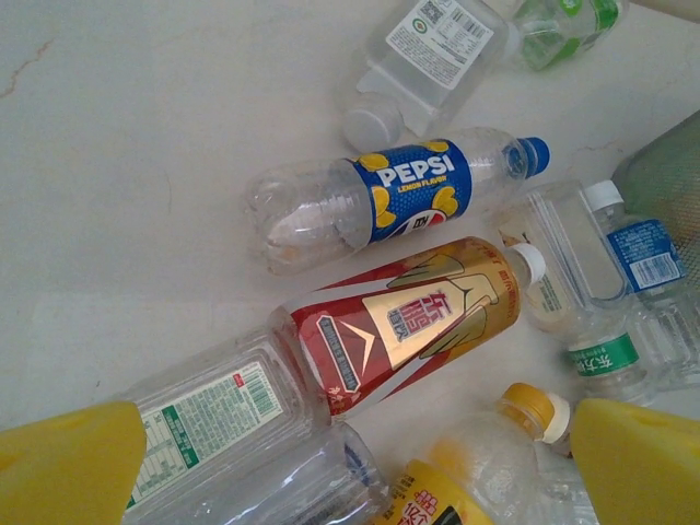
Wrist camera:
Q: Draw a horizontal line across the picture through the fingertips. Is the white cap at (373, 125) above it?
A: Yes.
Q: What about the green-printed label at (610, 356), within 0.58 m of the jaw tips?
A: yes
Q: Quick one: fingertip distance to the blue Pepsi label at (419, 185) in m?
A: The distance from the fingertips to the blue Pepsi label at (419, 185) is 0.190 m.
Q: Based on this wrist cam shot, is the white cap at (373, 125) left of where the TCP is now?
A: no
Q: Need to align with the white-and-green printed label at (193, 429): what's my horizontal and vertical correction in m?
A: Pointing the fingers straight at the white-and-green printed label at (193, 429) calls for a shift of 0.069 m to the left and 0.070 m down.
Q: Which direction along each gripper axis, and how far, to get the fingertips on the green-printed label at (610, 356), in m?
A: In the end effector's own frame, reaching the green-printed label at (610, 356) takes a move of 0.172 m to the right, 0.109 m down and 0.163 m forward.
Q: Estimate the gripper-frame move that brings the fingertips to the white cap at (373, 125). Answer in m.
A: The hand-frame displacement from the fingertips to the white cap at (373, 125) is 0.012 m to the right, 0.030 m up and 0.229 m forward.
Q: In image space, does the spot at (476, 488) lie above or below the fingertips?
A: The spot at (476, 488) appears below the fingertips in the photo.
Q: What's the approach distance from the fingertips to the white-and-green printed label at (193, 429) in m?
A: The approach-axis offset between the TCP and the white-and-green printed label at (193, 429) is 0.063 m.
